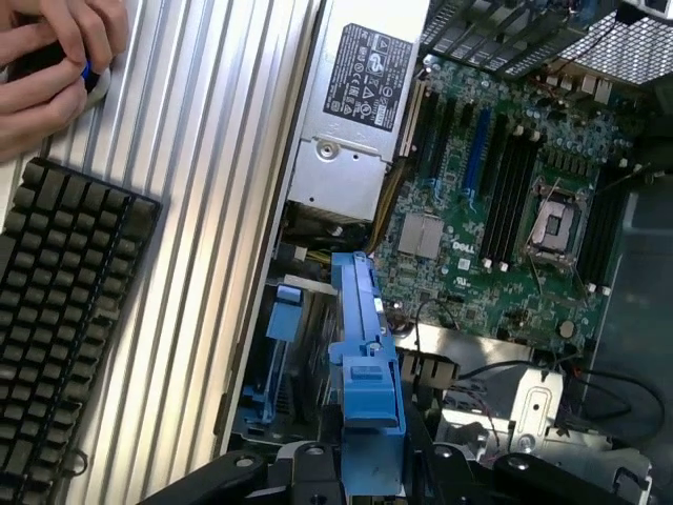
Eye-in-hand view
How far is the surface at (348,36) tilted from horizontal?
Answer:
~2 degrees
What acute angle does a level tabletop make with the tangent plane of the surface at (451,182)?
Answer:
~2 degrees
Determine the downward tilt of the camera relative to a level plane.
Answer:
~81 degrees
